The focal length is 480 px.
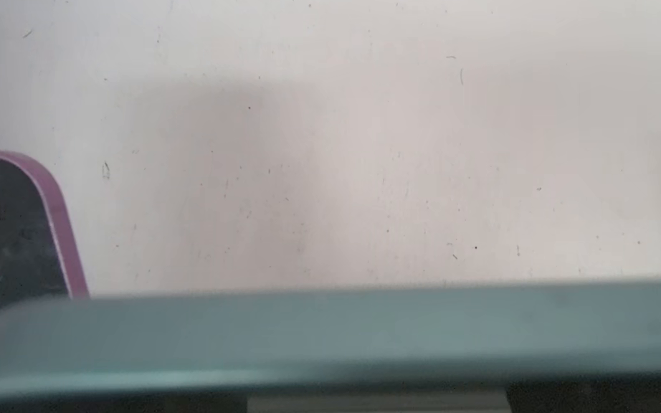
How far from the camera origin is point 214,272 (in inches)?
10.26

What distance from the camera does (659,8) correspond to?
1.078 feet

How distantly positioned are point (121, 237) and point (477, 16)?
25.5 cm

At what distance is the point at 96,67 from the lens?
0.312 m

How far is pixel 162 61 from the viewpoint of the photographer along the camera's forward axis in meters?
0.314

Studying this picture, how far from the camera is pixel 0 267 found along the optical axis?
0.127 metres

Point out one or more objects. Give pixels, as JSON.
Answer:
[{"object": "teal-rimmed phone", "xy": [382, 329]}]

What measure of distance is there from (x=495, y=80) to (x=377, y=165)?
3.73 inches

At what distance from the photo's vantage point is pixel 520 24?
32.3 centimetres

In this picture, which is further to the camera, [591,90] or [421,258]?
[591,90]

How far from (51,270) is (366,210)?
0.570ft

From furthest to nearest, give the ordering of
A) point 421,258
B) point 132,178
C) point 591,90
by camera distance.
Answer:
1. point 591,90
2. point 132,178
3. point 421,258

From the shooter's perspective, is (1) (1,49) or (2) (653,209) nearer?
(2) (653,209)

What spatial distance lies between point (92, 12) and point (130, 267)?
0.160m

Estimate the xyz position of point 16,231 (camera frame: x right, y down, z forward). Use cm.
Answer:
(-7.6, 0.7, 12.6)

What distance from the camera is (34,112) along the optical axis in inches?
11.83

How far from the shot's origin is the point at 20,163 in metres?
0.124

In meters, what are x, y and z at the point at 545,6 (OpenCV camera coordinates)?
(0.147, -0.124, 0.329)
